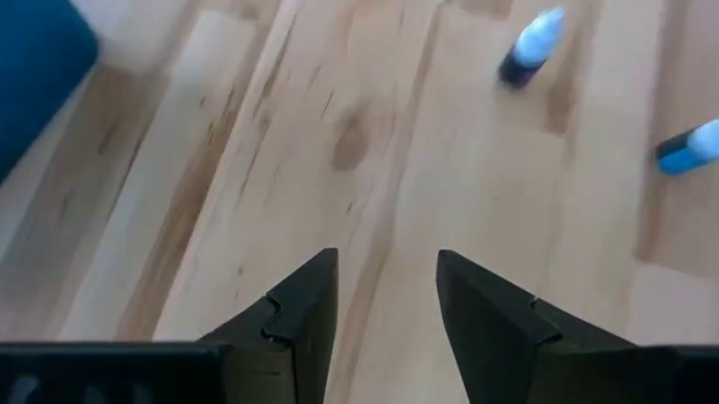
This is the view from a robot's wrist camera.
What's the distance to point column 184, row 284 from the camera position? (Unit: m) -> 0.185 m.
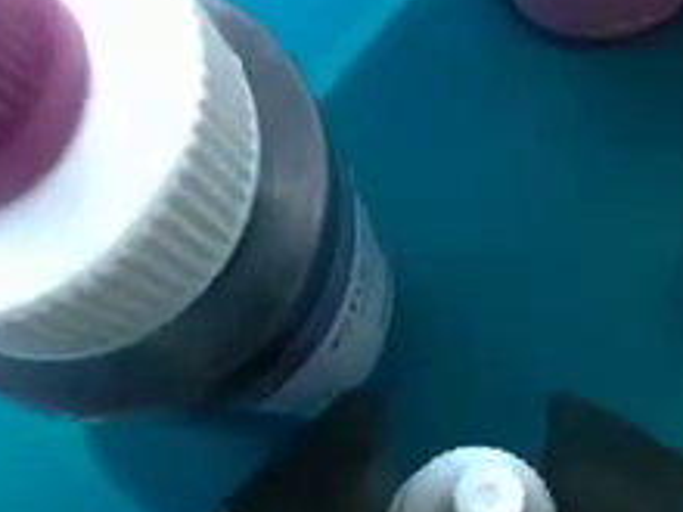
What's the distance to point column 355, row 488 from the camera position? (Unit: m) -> 0.080 m.
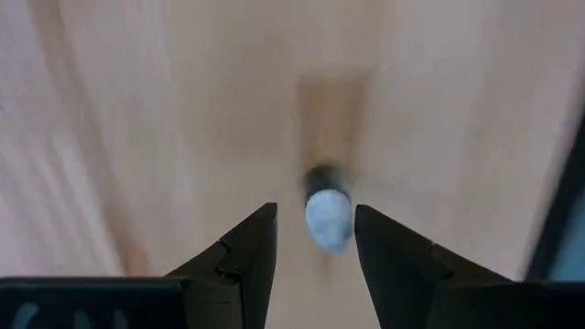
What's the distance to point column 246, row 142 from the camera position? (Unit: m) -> 0.134 m.
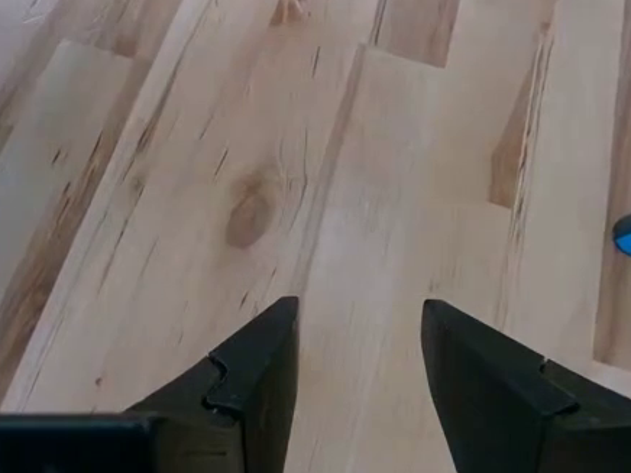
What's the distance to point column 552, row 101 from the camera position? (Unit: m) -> 0.229 m.
